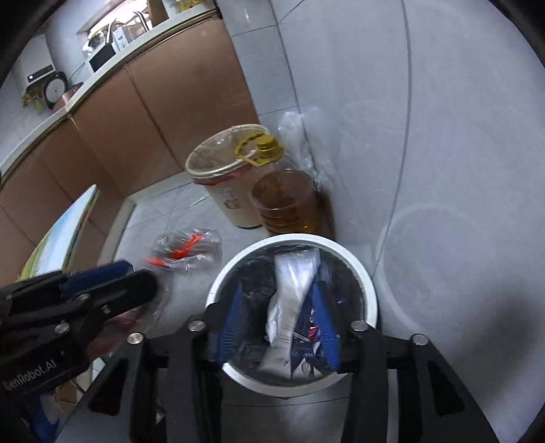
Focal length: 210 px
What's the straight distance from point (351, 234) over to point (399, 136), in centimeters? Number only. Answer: 26.7
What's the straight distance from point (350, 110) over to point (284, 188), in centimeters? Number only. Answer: 29.3
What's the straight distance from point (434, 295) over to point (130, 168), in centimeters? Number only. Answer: 123.7
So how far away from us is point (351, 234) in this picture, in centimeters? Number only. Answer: 36.8
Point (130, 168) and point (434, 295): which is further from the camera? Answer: point (130, 168)
